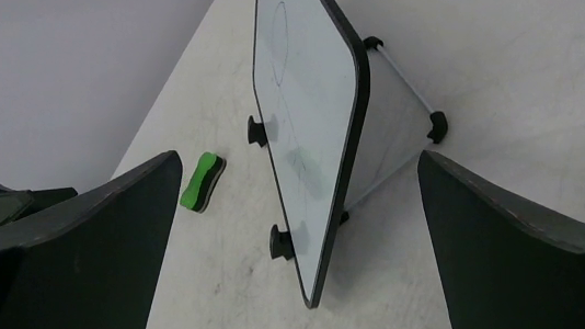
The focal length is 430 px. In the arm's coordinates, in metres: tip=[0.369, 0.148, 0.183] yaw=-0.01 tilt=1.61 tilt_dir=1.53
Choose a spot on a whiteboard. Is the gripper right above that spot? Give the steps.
Whiteboard: pixel (311, 59)
Where the gripper would land: (503, 294)
Gap right in the picture: about -0.025 m
Gap up in the picture: about 0.108 m
Picture right, in the arm's axes = (cos(yaw), sin(yaw)) = (cos(-0.01), sin(-0.01)) = (1.000, -0.010)
Picture up, in the arm's axes = (-sin(yaw), cos(yaw)) = (0.010, 1.000)
Move = gap right * picture right + gap up * picture up = -0.025 * (1.000, -0.010) + 0.108 * (0.010, 1.000) = (-0.024, 0.108) m
Target = tip + move = (0.369, 0.148) + (-0.024, 0.108) = (0.345, 0.256) m
Length of the move = sqrt((-0.024)^2 + 0.108^2) = 0.111 m
Lined up (within 0.02 m)? 0.111 >= 0.02, so no
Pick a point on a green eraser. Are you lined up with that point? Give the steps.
Green eraser: pixel (210, 166)
Where the gripper would land: (503, 294)
Gap right in the picture: about -0.283 m
Gap up in the picture: about 0.212 m
Picture right, in the arm's axes = (cos(yaw), sin(yaw)) = (cos(-0.01), sin(-0.01)) = (1.000, -0.010)
Picture up, in the arm's axes = (-sin(yaw), cos(yaw)) = (0.010, 1.000)
Move = gap right * picture right + gap up * picture up = -0.283 * (1.000, -0.010) + 0.212 * (0.010, 1.000) = (-0.281, 0.215) m
Target = tip + move = (0.369, 0.148) + (-0.281, 0.215) = (0.088, 0.363) m
Length of the move = sqrt((-0.281)^2 + 0.215^2) = 0.354 m
Lined up (within 0.02 m)? 0.354 >= 0.02, so no
